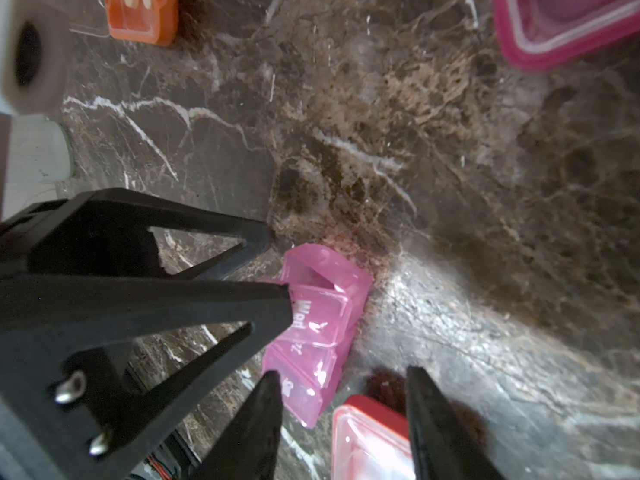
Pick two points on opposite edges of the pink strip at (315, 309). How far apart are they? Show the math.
Actual size ≈ 8.3 cm
Opposite edges: (286, 406), (334, 250)
Size in the image = √((334 - 286)² + (406 - 250)²) = 163 px
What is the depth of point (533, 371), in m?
0.105
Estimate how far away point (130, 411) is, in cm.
9.8
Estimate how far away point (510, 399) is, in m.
0.112
